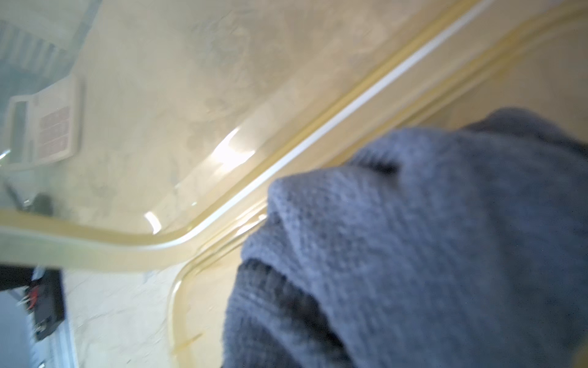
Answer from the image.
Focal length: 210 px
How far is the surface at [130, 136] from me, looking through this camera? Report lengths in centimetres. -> 24 cm
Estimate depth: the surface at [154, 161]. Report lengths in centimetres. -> 21 cm
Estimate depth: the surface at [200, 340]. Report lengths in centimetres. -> 16 cm
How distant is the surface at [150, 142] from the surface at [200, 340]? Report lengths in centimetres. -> 18 cm
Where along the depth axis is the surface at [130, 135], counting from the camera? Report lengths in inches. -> 9 in
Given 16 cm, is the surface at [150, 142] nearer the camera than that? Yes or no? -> no
